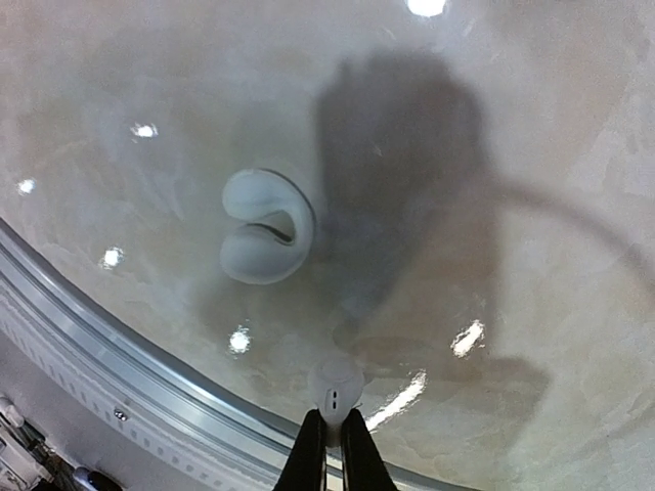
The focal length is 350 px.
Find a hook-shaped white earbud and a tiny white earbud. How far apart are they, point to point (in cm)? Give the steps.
Hook-shaped white earbud: pixel (262, 244), depth ≈ 8.3 cm
Tiny white earbud: pixel (336, 388), depth ≈ 8.8 cm
Offset in the image plane ≈ 4.2 cm
Depth offset = 8.8 - 8.3 = 0.5 cm
Straight-line distance = sqrt(offset in the image plane^2 + depth offset^2) = sqrt(4.2^2 + 0.5^2) = 4.2 cm
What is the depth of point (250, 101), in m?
0.077
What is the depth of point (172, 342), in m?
0.126
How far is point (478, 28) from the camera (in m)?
0.058
